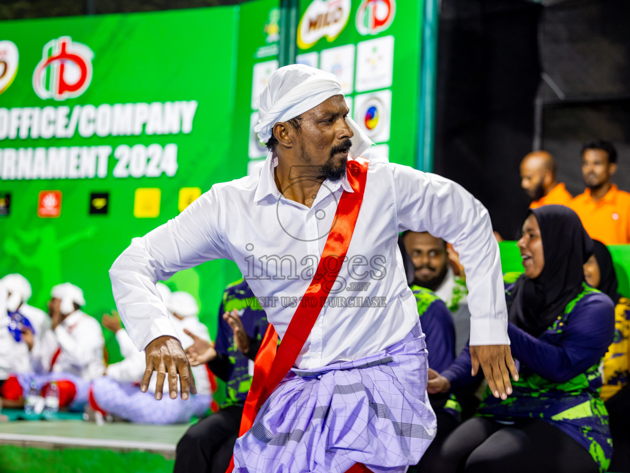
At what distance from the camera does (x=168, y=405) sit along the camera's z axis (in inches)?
167

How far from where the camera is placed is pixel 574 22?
5827 mm

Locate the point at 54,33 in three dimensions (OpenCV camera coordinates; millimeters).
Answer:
(-2453, -1912, 6114)

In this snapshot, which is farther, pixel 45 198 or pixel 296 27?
pixel 45 198

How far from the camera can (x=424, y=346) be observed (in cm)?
165

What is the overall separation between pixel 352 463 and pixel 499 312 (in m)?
0.49

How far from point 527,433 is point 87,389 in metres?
3.55

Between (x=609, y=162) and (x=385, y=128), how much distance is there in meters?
1.54

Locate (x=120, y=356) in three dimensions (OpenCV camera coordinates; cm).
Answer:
(-171, 106, 573)

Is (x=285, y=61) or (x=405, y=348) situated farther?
(x=285, y=61)

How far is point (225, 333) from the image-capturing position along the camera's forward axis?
2.89 metres

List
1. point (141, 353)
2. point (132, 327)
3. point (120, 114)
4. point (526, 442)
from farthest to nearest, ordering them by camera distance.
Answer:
point (120, 114), point (141, 353), point (526, 442), point (132, 327)

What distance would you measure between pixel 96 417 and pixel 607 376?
309cm

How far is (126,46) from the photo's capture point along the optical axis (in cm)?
592

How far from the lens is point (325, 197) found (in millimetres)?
1613

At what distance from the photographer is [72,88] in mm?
6036

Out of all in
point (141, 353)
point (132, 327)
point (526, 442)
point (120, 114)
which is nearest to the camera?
point (132, 327)

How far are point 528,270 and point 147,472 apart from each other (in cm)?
192

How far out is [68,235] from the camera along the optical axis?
596cm

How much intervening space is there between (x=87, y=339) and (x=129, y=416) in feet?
3.58

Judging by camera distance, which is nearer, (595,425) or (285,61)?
(595,425)

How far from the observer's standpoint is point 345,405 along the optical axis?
148cm

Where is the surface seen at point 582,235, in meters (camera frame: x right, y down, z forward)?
(1.06, 0.00, 2.57)
